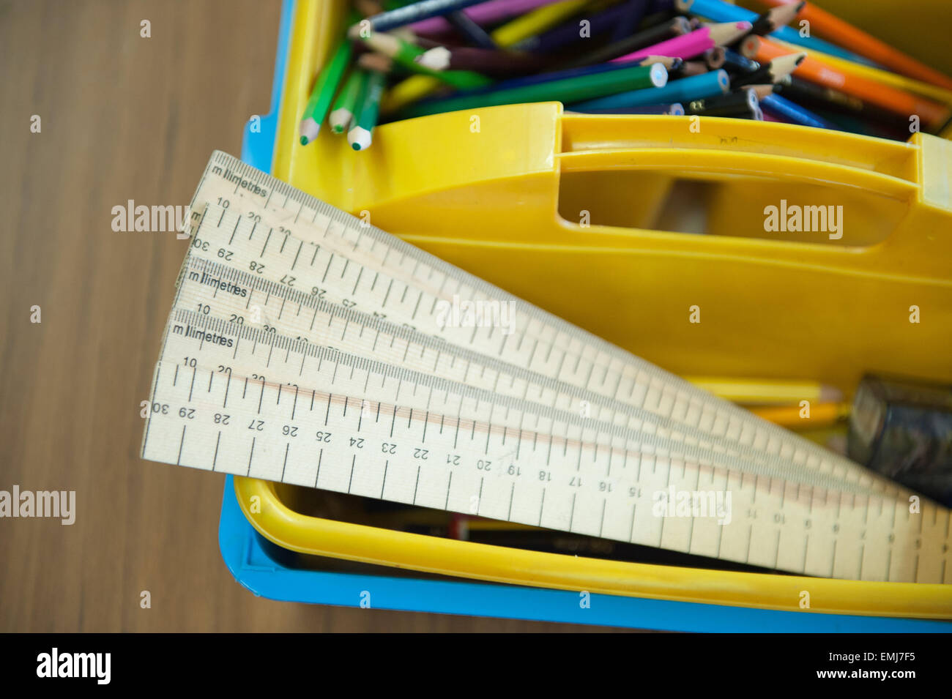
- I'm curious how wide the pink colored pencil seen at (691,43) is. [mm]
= 8
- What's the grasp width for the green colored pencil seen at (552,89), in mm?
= 7
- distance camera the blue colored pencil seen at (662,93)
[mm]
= 335
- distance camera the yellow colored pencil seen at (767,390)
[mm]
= 380
